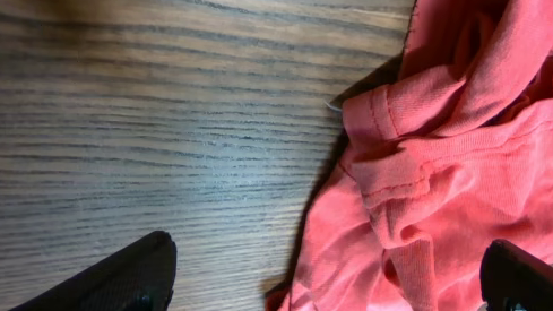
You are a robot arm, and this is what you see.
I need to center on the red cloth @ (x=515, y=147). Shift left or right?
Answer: right
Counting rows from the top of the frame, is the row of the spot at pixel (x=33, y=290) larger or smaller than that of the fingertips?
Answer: larger
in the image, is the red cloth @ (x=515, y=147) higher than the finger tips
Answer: yes
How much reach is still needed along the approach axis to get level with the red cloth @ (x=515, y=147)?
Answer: approximately 5.8 centimetres
